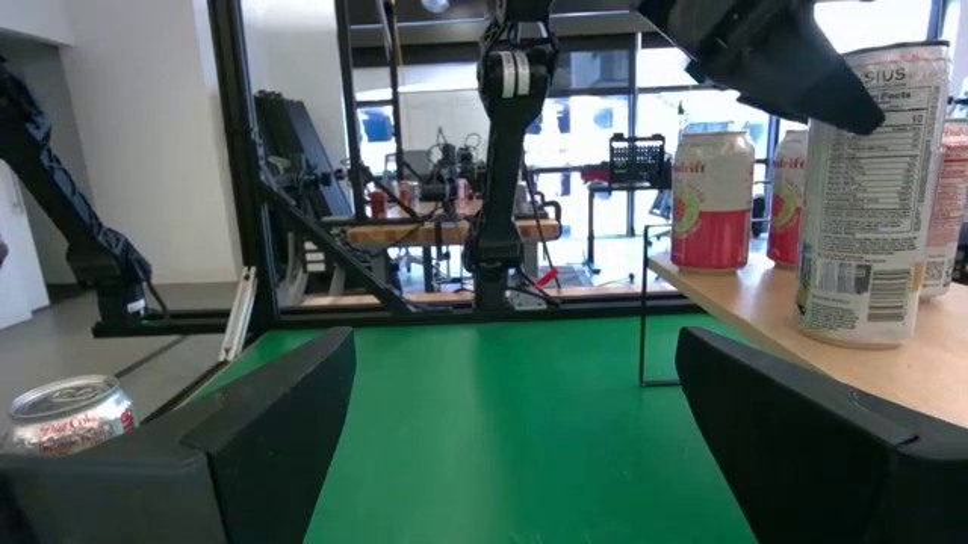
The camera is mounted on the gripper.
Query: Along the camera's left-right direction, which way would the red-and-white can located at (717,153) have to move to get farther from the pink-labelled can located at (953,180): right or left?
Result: left
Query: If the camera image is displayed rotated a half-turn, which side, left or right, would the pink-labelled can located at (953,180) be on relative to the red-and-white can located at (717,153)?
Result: left
